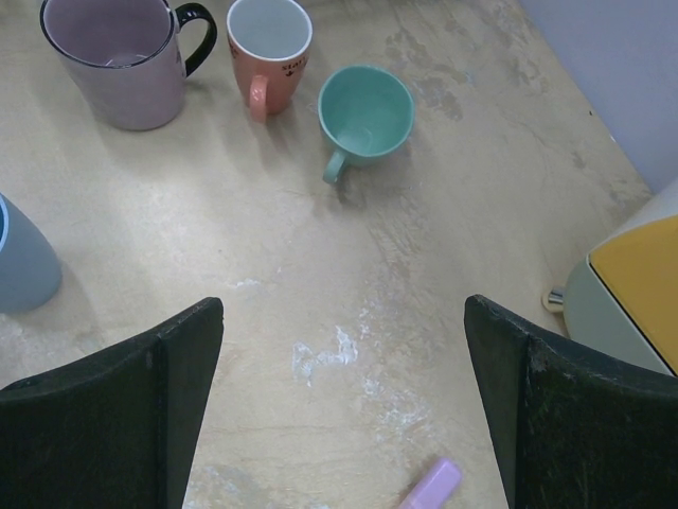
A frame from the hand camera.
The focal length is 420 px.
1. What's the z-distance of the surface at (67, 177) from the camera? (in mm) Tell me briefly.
The surface at (67, 177) appears at a camera distance of 349 mm.
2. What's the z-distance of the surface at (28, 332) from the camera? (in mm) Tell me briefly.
The surface at (28, 332) appears at a camera distance of 310 mm.
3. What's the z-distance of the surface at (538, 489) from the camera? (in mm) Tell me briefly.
The surface at (538, 489) appears at a camera distance of 94 mm.
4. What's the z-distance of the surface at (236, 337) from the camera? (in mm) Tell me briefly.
The surface at (236, 337) appears at a camera distance of 342 mm.
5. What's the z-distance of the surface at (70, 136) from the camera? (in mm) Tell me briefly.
The surface at (70, 136) appears at a camera distance of 360 mm.
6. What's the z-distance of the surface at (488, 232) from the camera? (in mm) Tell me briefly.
The surface at (488, 232) appears at a camera distance of 423 mm.
